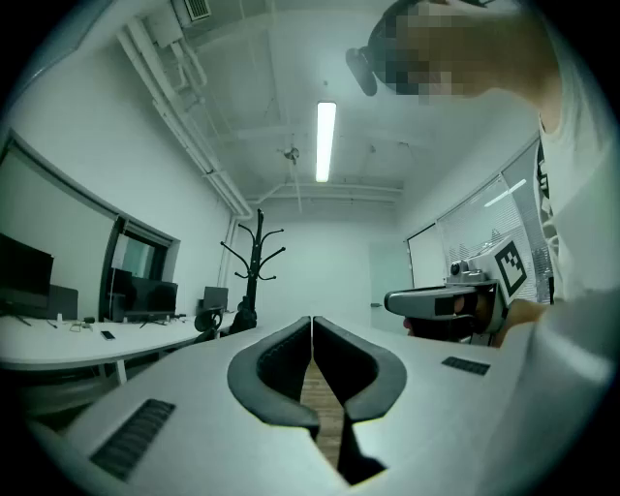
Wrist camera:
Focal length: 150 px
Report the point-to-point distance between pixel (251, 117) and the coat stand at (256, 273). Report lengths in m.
2.37 metres
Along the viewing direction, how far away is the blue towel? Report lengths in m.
can't see any blue towel
